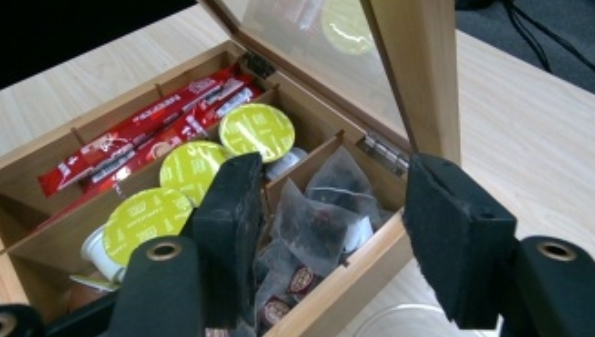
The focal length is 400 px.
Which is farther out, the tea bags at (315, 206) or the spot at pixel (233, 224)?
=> tea bags at (315, 206)
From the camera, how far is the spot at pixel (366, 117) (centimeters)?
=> 25.3
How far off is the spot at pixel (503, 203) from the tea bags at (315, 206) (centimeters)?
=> 17.8
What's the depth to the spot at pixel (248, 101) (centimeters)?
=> 30.6
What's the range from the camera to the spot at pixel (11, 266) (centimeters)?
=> 22.3
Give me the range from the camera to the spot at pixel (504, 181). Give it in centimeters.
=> 33.6
